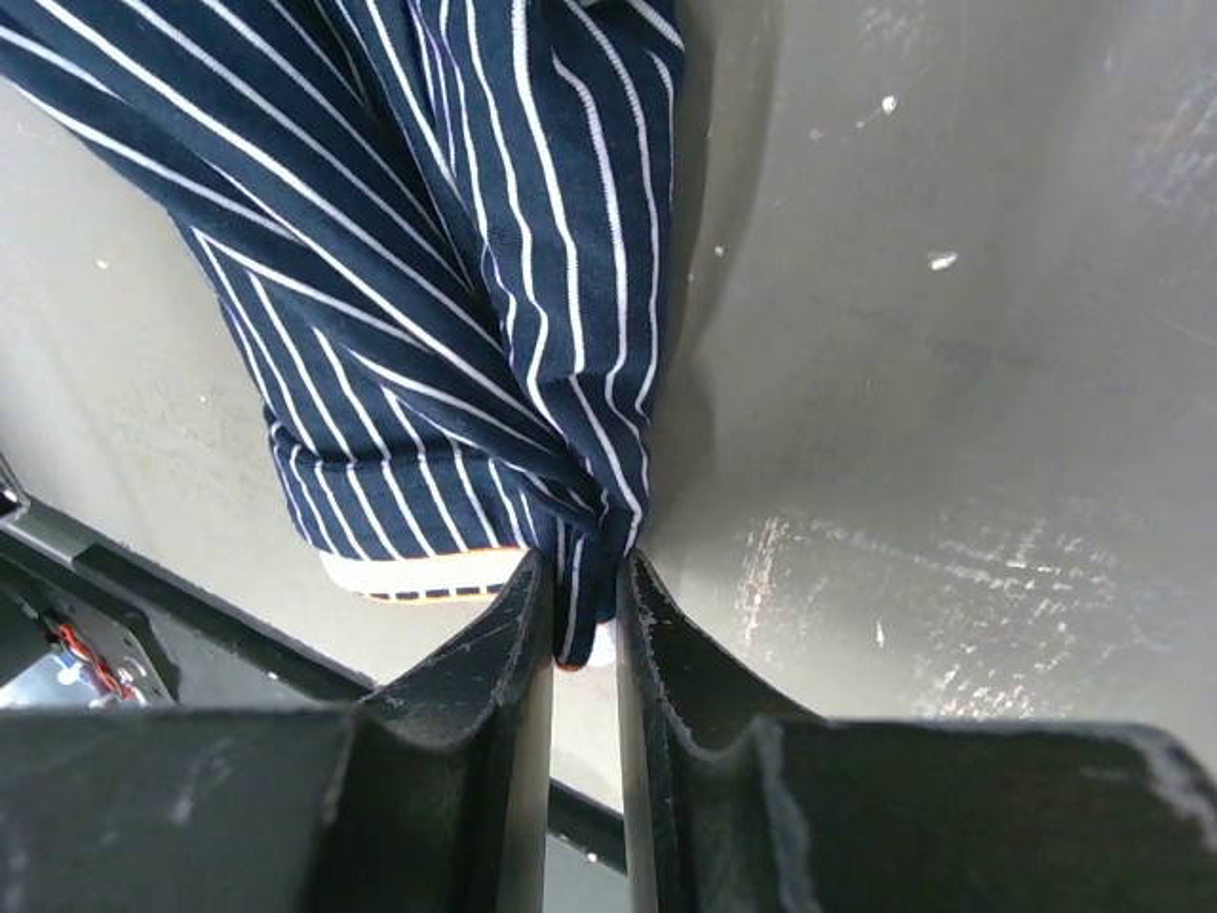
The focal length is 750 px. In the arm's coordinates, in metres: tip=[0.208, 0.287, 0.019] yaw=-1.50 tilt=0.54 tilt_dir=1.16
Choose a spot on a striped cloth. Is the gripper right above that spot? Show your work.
Striped cloth: pixel (415, 191)
Going straight down, the gripper lands at: (613, 533)
Offset right in the image ≈ -0.028 m
Offset up in the image ≈ 0.069 m
Image right, in the arm's axes = (cos(yaw), sin(yaw)) = (cos(-1.50), sin(-1.50)) = (0.071, -0.997)
Image up, in the arm's axes = (-sin(yaw), cos(yaw)) = (0.997, 0.071)
Move = offset right × image right + offset up × image up = -0.028 × (0.071, -0.997) + 0.069 × (0.997, 0.071) = (0.067, 0.033) m
Goal = tip + move = (0.208, 0.287) + (0.067, 0.033) = (0.275, 0.320) m
Distance to move = √(0.067² + 0.033²) = 0.075 m
Lined up (within 0.02 m)? 0.075 ≥ 0.02, so no
